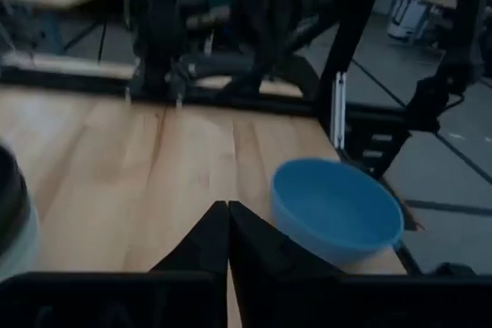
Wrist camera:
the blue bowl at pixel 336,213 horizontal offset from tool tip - 170 millimeters to the right
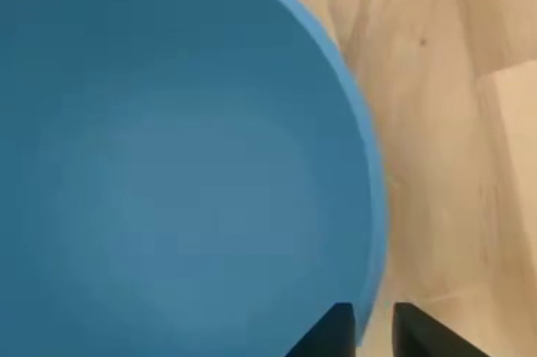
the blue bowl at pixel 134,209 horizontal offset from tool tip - 85 millimeters to the left
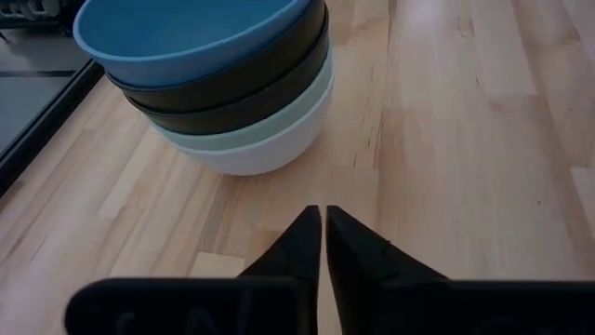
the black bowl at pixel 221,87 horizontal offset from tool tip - 51 millimeters to the left
